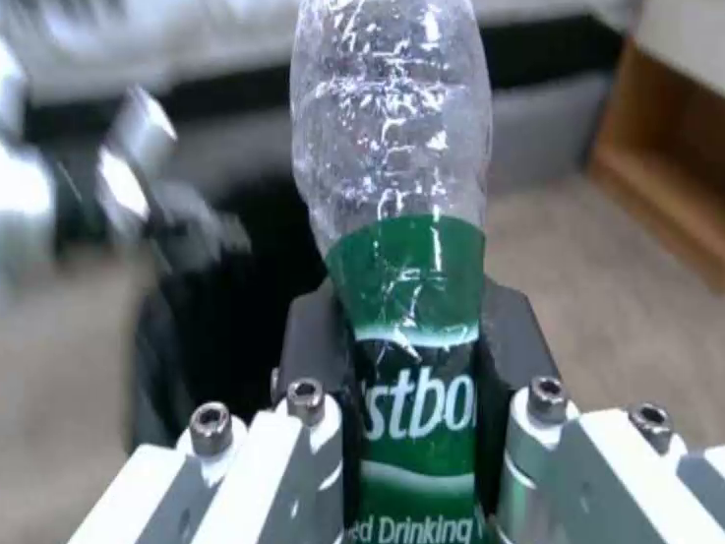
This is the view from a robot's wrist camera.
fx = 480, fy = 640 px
How far is pixel (x=593, y=293) beyond pixel (x=99, y=340) as seen from the camera (centimetres)? Roughly is fine. Format: JSON
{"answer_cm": 20}

What's the distance between pixel (x=99, y=340) and pixel (x=279, y=103) (centimetres)? Roughly is fine. Format: JSON
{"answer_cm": 44}

how far behind pixel (x=49, y=419), depth-wise, is pixel (x=714, y=278) (centimetres)? Roughly is fine. Format: JSON
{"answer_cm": 33}

